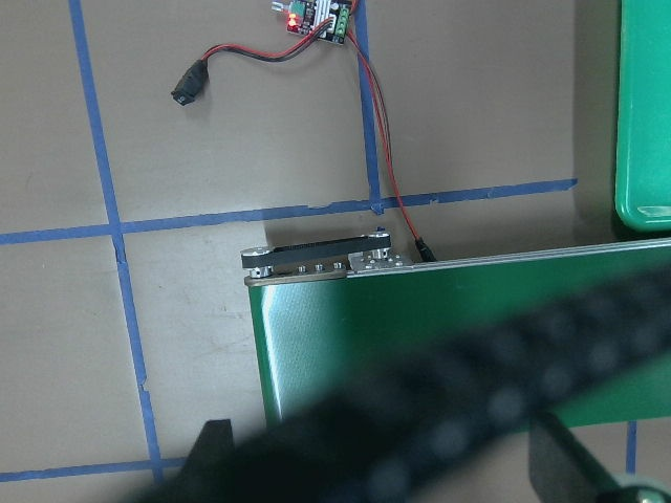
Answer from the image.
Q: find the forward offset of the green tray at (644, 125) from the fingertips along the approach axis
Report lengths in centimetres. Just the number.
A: 29.1
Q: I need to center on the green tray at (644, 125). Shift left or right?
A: right
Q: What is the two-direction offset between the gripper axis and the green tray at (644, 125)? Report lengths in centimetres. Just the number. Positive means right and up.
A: (25.8, 14.0)
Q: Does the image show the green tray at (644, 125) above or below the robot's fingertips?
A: above
